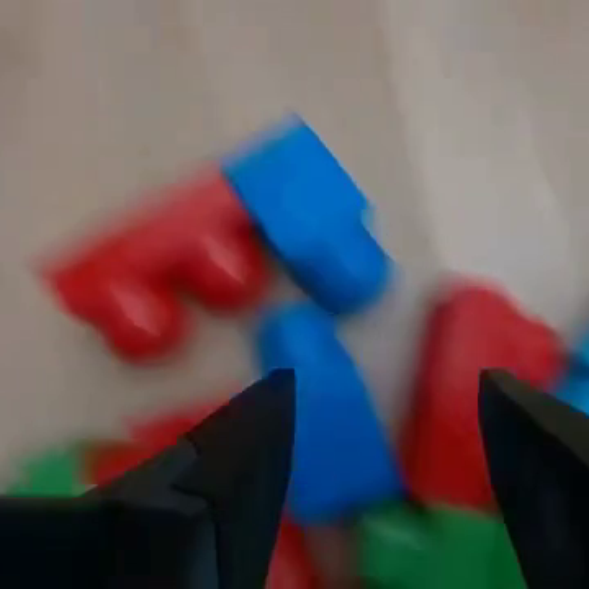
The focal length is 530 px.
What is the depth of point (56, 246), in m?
0.20
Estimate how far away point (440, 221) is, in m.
0.19
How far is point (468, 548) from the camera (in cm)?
14.0
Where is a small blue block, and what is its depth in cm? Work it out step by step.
Pixel: (346, 480)
Edge pixels: (279, 307), (352, 512)
Apparent span = √((352 - 279)² + (512 - 307)²) = 218 px
Physical span ≈ 6.2 cm
Depth = focal length × physical span / apparent span = 530 × 6.2 / 218 = 15.1 cm
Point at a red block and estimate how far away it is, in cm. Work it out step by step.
Pixel: (481, 336)
Edge pixels: (420, 498), (514, 304)
Apparent span = √((514 - 420)² + (498 - 304)²) = 216 px
Physical span ≈ 6.3 cm
Depth = focal length × physical span / apparent span = 530 × 6.3 / 216 = 15.5 cm
